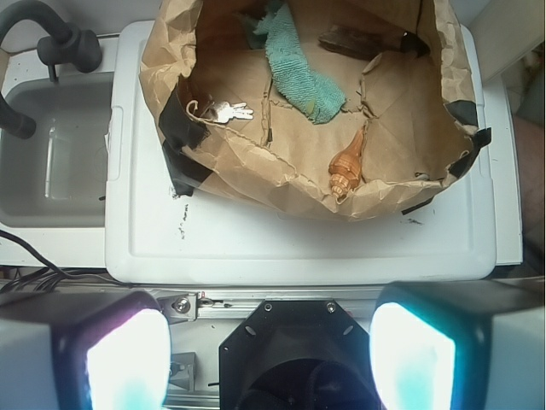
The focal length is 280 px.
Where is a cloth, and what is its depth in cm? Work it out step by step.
Position in the image: (299, 68)
Endpoints: (263, 17), (328, 120)
Span in pixels = √((328 - 263)² + (120 - 17)²) = 122 px
Actual span ≈ 12.1 cm
Depth = focal length × actual span / span in pixels = 280 × 12.1 / 122 = 27.8 cm
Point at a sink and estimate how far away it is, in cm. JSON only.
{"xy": [51, 205], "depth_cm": 31.0}
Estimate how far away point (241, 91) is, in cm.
30.4
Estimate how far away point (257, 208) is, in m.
0.294
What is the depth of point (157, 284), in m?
0.294
